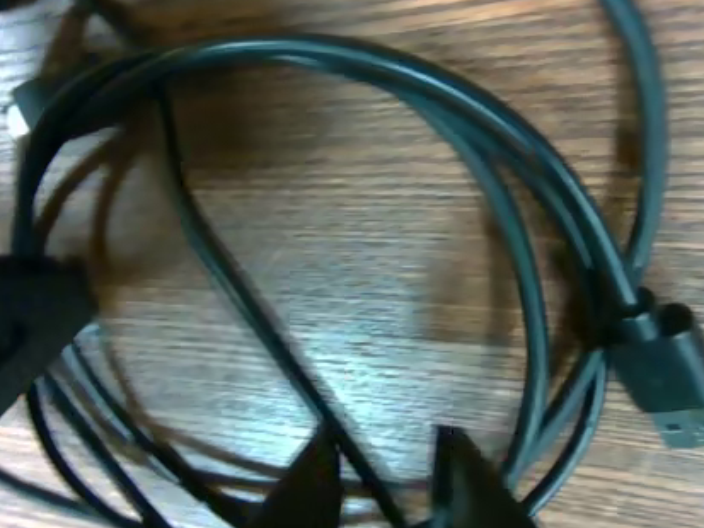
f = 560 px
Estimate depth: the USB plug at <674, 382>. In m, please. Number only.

0.088

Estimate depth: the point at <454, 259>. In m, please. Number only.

0.103

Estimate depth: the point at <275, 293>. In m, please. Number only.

0.121

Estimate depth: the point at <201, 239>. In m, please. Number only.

0.121

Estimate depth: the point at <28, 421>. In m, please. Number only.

0.166

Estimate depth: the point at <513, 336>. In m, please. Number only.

0.104

